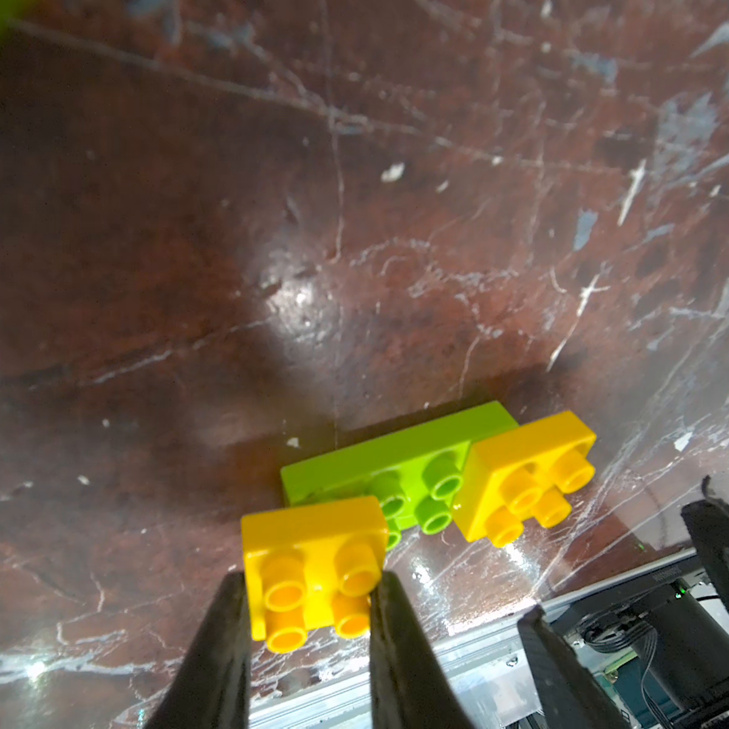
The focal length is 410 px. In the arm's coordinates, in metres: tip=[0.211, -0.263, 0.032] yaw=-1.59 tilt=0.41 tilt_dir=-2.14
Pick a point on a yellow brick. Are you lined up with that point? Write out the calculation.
Yellow brick: pixel (314, 561)
Where the gripper would land: (284, 508)
Gap right in the image ≈ 0.001 m
Gap up in the image ≈ 0.015 m (measured parallel to the ground, though from here the point appears below the landing spot)
Image right, in the arm's axes = (cos(yaw), sin(yaw)) = (cos(-1.59), sin(-1.59)) = (-0.019, -1.000)
Image up, in the arm's axes = (-sin(yaw), cos(yaw)) = (1.000, -0.019)
Move = gap right × image right + gap up × image up = 0.001 × (-0.019, -1.000) + 0.015 × (1.000, -0.019) = (0.015, -0.001) m
Goal = tip + move = (0.211, -0.263) + (0.015, -0.001) = (0.226, -0.264) m
Distance to move = √(0.015² + (-0.001)²) = 0.015 m
Lined up (within 0.02 m)? 0.015 < 0.02, so yes
